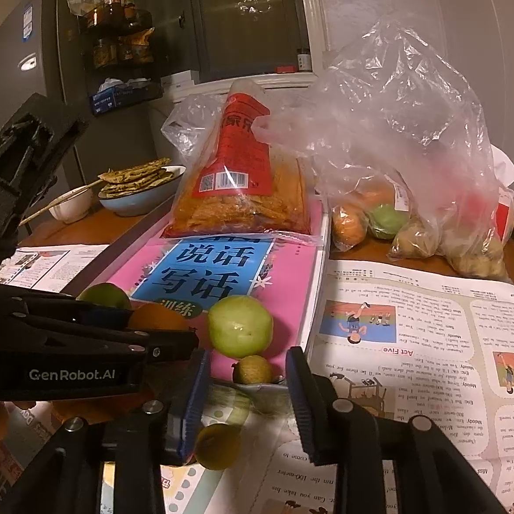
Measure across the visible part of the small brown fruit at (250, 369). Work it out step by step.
Physical span ≈ 2.2 cm
Endpoints: (233, 371), (273, 368)
Apparent span = √((273 − 233)² + (371 − 368)²) = 40 px
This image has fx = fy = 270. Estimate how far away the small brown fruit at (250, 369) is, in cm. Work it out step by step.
Distance from the camera = focal length × physical span / apparent span = 270 × 2.2 / 40 = 14.8 cm
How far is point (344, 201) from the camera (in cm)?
27.2
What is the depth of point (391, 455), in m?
0.062
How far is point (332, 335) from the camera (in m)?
0.194
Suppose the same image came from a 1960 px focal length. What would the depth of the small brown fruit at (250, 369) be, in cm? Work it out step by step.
Distance from the camera = focal length × physical span / apparent span = 1960 × 2.2 / 40 = 107.8 cm
